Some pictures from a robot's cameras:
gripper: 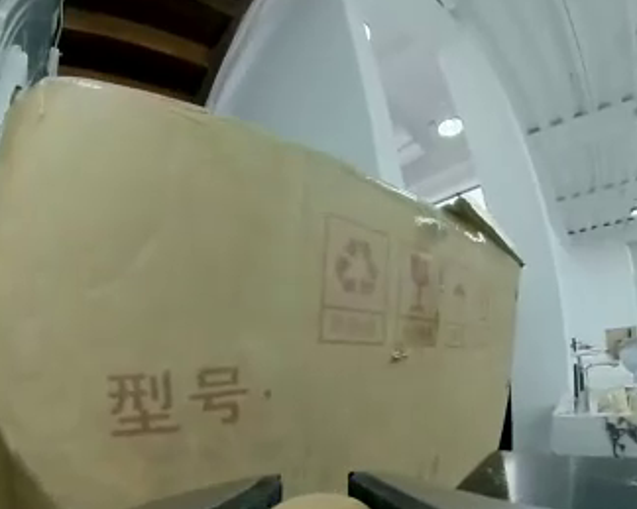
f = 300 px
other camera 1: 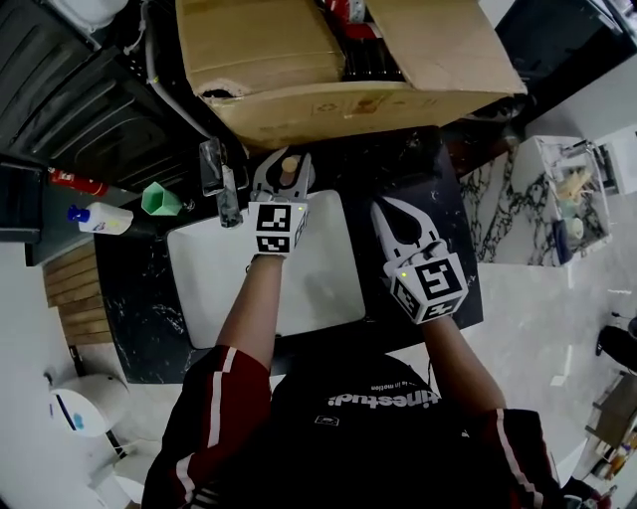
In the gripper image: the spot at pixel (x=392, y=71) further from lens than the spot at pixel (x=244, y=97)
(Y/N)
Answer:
Y
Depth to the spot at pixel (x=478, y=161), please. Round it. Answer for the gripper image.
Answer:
approximately 140 cm
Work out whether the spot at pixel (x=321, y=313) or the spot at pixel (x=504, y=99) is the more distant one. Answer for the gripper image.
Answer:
the spot at pixel (x=504, y=99)
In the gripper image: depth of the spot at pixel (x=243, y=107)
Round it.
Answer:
approximately 143 cm
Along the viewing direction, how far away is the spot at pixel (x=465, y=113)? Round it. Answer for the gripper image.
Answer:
approximately 150 cm
